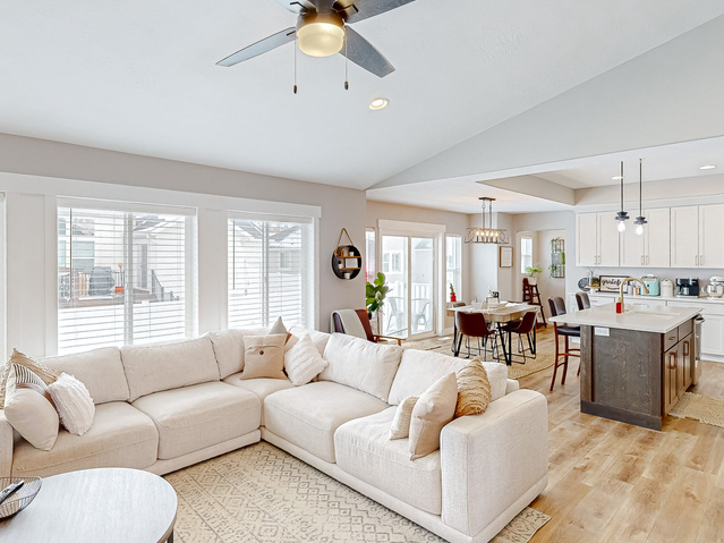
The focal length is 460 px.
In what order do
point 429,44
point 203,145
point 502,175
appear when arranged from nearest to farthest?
point 429,44, point 203,145, point 502,175

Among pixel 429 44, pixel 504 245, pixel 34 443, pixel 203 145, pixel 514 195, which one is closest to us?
pixel 34 443

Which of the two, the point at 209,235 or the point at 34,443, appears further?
the point at 209,235

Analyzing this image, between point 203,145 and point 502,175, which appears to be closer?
point 203,145

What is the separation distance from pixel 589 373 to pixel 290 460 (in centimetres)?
288

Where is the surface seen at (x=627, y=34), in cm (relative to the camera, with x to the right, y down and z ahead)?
(180, -164, 328)

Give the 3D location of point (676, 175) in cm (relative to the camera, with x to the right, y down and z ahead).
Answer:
(416, -130, 651)

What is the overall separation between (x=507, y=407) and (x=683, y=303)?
5.78m

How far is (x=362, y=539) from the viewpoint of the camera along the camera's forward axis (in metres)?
2.47

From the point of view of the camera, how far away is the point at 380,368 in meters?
3.52

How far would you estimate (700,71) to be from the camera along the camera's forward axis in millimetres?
3344

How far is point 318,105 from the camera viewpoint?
3.60 metres

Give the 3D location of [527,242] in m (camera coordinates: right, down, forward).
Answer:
(3.38, -0.64, 9.92)

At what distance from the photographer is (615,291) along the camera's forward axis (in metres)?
7.92

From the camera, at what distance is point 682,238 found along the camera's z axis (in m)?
7.07

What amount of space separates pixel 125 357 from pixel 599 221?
7.22 metres

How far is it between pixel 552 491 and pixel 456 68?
9.54 ft

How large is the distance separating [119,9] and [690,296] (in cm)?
794

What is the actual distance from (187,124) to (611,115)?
3317 millimetres

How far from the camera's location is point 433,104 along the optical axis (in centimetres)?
386

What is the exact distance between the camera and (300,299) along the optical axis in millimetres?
5404

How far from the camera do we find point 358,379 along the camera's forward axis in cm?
366

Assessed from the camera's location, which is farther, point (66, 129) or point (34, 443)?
point (66, 129)
